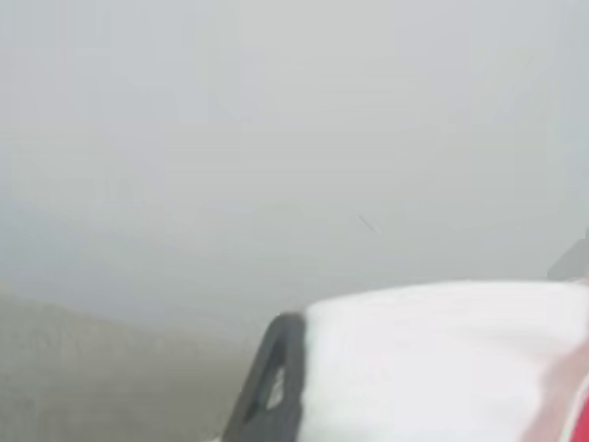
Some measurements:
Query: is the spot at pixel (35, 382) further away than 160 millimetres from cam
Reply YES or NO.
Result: YES
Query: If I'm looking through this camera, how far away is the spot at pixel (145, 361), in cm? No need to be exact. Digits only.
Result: 30
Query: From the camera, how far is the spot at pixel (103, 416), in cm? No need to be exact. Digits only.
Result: 27
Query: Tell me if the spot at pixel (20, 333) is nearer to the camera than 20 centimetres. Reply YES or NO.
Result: NO
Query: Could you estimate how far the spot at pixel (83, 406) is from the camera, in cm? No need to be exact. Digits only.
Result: 26
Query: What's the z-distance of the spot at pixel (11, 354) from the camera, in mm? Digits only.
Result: 270
